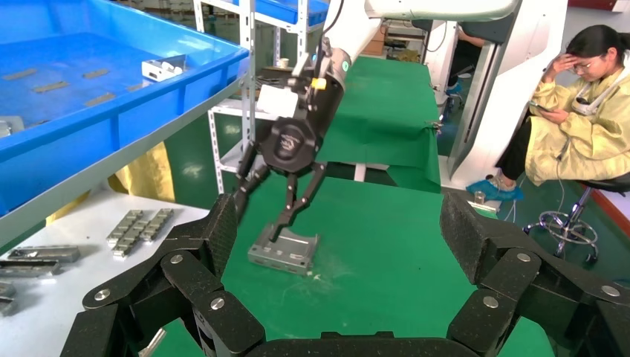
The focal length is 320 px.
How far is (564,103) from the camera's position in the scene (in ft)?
5.075

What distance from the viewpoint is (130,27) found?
528mm

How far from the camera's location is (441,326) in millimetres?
470

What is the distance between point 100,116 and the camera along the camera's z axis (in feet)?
0.841

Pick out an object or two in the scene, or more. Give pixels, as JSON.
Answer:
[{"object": "seated person", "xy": [576, 111]}]

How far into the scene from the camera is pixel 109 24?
53.8cm

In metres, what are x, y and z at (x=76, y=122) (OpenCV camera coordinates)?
(-0.177, -0.045, 0.237)

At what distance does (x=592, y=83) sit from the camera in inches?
58.01

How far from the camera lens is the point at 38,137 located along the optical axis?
8.41 inches

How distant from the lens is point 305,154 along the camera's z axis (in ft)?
1.135
